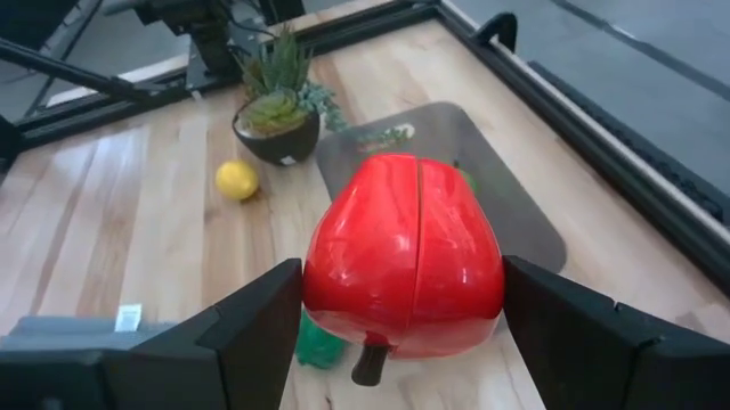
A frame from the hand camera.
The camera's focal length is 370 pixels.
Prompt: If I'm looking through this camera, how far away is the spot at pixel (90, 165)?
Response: Roughly 53.4 centimeters.

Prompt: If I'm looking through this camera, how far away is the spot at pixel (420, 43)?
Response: Roughly 58.1 centimeters.

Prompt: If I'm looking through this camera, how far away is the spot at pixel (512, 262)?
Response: Roughly 9.9 centimeters.

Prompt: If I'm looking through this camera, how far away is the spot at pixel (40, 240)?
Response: Roughly 44.9 centimeters.

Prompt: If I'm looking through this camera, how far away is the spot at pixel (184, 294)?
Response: Roughly 35.9 centimeters.

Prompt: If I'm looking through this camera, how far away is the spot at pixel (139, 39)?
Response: Roughly 301.7 centimeters.

